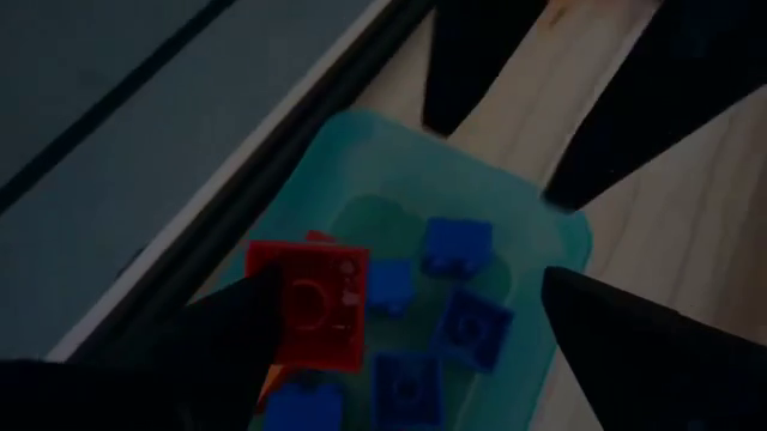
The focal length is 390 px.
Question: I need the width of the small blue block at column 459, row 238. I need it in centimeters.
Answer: About 3 cm.

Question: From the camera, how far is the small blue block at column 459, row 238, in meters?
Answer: About 0.19 m.

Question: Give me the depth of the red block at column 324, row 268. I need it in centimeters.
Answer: Somewhere near 10 cm.

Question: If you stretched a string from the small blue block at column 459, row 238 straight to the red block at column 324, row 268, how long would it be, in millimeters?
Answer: Approximately 104 mm.

